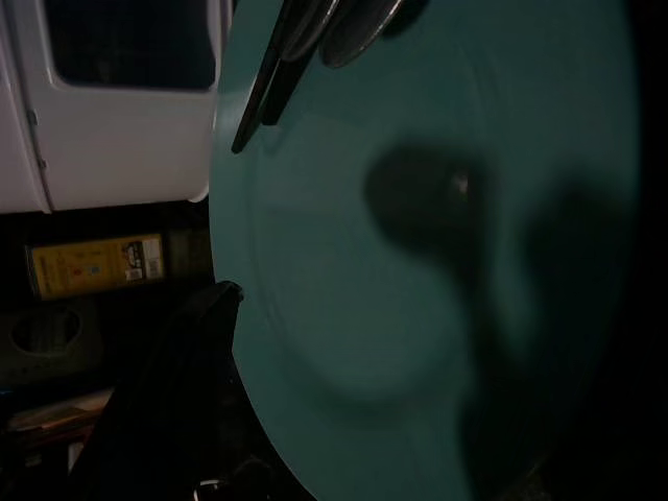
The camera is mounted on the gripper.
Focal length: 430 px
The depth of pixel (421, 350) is 4.7 inches.
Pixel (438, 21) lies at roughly 4.0 inches from the camera.
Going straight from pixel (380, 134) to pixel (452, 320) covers 2.6 inches.
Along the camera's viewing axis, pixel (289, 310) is 7.3 inches out.
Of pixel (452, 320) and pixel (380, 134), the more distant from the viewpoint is pixel (380, 134).
